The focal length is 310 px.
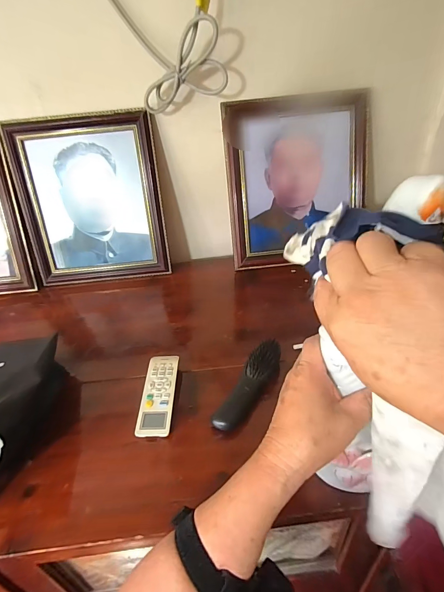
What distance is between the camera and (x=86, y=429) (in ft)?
1.532

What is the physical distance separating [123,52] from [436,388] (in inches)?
30.61

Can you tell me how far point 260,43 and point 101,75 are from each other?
381 mm

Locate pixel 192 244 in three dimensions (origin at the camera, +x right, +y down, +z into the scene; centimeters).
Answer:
(-8.4, -14.9, 88.5)

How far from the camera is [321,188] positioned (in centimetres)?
75.2

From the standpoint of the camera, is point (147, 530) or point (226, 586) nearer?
point (226, 586)

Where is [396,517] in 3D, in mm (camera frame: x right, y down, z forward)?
(149, 188, 282)

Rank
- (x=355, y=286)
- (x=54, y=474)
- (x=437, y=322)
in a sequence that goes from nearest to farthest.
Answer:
(x=437, y=322) → (x=355, y=286) → (x=54, y=474)

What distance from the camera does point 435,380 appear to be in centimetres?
16.8

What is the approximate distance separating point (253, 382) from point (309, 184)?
510 mm

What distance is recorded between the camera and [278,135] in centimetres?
70.4

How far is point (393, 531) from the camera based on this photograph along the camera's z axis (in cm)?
28.8

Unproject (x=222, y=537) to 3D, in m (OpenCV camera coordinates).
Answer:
(-0.001, 0.195, 0.264)

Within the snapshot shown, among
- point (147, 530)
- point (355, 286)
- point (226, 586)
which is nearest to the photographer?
point (355, 286)

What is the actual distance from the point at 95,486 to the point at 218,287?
2.069ft

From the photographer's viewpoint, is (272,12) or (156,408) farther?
(272,12)

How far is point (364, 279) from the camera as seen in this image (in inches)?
7.53

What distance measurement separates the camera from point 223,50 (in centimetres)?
63.6

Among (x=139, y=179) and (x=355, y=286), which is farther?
(x=139, y=179)

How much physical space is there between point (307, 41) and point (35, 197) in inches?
28.98

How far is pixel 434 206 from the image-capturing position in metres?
0.207

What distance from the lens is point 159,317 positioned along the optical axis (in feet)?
3.066

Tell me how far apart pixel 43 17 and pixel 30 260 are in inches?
19.50
